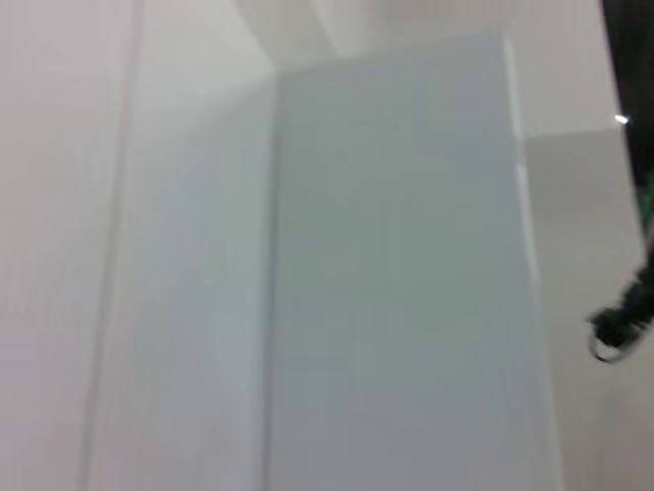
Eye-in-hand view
I need to know: is the spot at pixel 468,359 nearer the camera than the spot at pixel 527,139 is?
yes
Is the spot at pixel 556,216 at a shallower depth than the spot at pixel 489,237?
no
is the spot at pixel 612,105 further away than 0.8 m from cam
yes
Report the point-to-point distance between the spot at pixel 612,105 and the spot at pixel 504,384. Report lengths in m.
That's roughly 1.340 m.
What distance is there between the spot at pixel 527,139 and the spot at pixel 489,237? Report lengths in m.
They're about 1.130 m apart.
how far away is the spot at pixel 504,384 from the camera in this shot
Report lengths in m.
It's roughly 0.793 m from the lens.
Find the distance between the spot at pixel 98,229 and the camera. Report lengths in m.
Close to 0.596 m.
Distance of the spot at pixel 556,216 relative to the spot at pixel 98,229? Report lengths in m.
Just about 1.477 m.
